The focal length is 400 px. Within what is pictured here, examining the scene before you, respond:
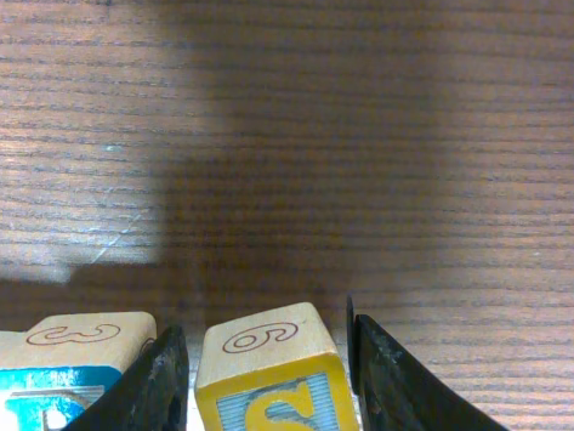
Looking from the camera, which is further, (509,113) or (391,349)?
(509,113)

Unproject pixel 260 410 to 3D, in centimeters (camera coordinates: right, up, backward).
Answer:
(-0.5, -3.8, -7.6)

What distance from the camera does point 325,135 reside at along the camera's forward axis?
4.08 inches

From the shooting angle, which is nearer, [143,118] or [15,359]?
[15,359]

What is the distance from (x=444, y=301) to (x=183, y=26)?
3.97 inches

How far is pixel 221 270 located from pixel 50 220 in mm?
46

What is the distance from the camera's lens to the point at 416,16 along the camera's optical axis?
0.103m

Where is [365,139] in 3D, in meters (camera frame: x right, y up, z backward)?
(0.021, 0.020, -0.105)

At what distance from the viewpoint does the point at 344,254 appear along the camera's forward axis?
0.107 meters

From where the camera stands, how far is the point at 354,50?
0.102m

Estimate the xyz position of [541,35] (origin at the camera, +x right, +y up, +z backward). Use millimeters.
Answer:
(67, 48, -108)

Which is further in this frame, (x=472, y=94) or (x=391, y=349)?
(x=472, y=94)

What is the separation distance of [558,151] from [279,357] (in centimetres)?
9.4

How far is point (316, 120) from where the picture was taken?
0.103 metres

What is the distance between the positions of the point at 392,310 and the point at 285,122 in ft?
0.193

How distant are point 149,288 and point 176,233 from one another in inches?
0.64

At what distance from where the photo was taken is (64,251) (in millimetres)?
98

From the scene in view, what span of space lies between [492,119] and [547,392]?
0.265ft

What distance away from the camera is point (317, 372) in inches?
3.03

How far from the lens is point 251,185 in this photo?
102mm

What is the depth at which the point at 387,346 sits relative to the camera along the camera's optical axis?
3.13 inches
